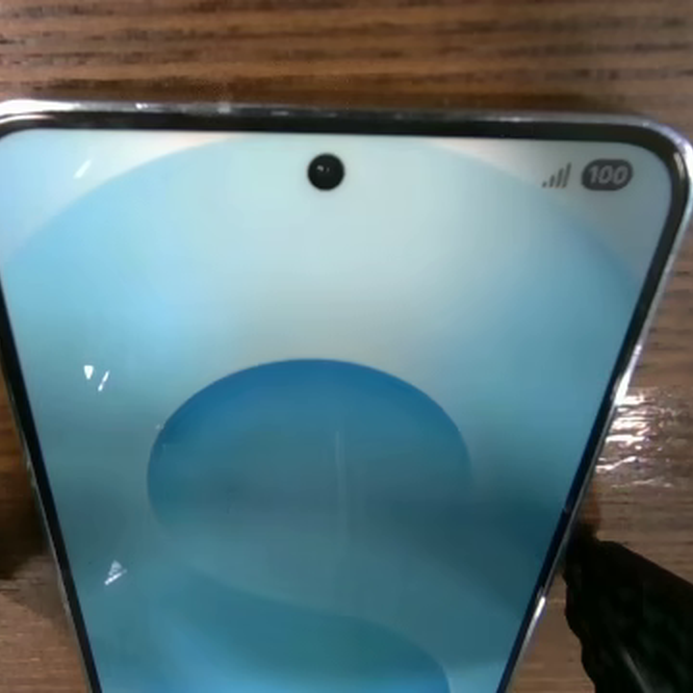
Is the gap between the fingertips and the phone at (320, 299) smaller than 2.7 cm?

No.

